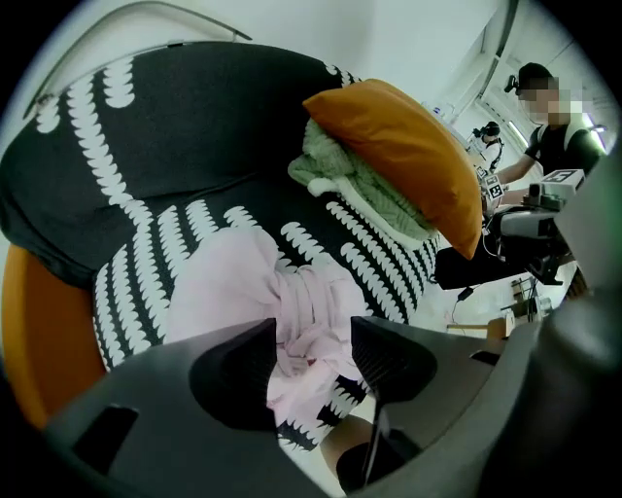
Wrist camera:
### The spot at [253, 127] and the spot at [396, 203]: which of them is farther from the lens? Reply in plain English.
The spot at [396, 203], it's more distant.

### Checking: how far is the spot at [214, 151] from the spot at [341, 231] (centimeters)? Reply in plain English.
Best guess: 31.1cm.

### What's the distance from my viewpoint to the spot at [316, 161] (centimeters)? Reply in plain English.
Depth: 30.4cm.

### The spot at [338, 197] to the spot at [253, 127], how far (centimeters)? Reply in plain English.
approx 26.0cm

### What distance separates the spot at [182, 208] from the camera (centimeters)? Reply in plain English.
Looks like 24.5cm.

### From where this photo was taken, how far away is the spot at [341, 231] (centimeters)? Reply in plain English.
Close to 31.7cm.

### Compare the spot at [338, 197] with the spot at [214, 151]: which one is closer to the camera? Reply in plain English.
It looks like the spot at [214, 151] is nearer.

